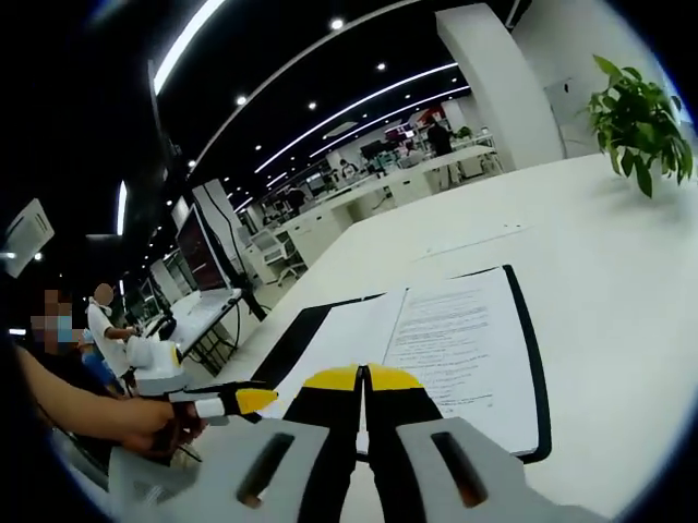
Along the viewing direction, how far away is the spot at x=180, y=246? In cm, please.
I'd say 62.9 cm.
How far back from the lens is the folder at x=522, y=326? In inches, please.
The folder at x=522, y=326 sits about 8.9 in away.
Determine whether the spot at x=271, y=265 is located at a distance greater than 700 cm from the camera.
No
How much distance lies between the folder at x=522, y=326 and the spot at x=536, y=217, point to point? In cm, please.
34.8 cm or so.
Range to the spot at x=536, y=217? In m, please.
Its depth is about 0.419 m.
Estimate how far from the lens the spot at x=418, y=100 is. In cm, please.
Roughly 498.9 cm from the viewpoint.
